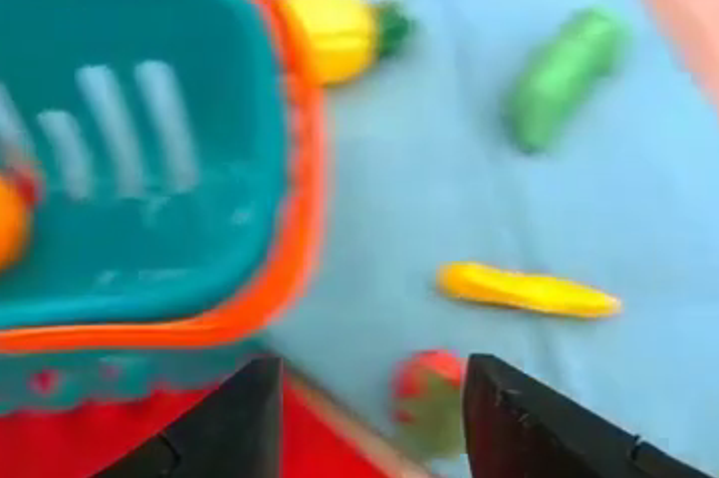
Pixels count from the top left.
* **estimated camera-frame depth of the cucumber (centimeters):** 31
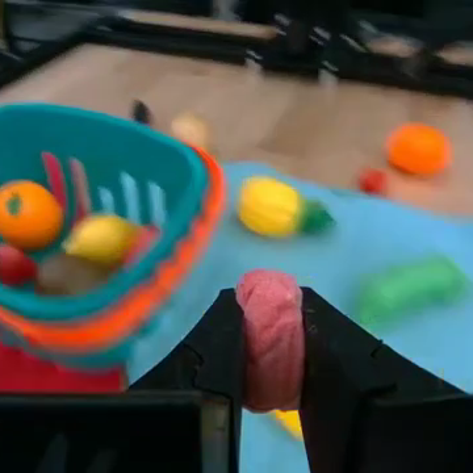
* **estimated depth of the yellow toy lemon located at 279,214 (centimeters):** 34
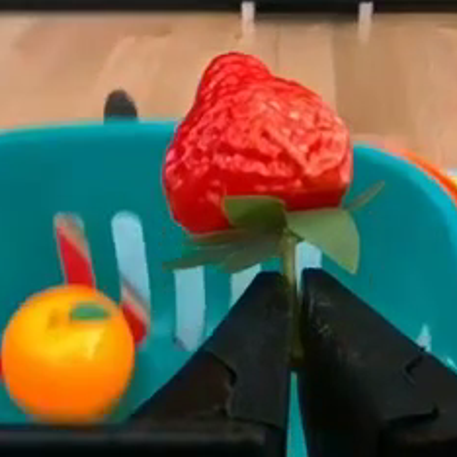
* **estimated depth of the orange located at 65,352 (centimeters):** 24
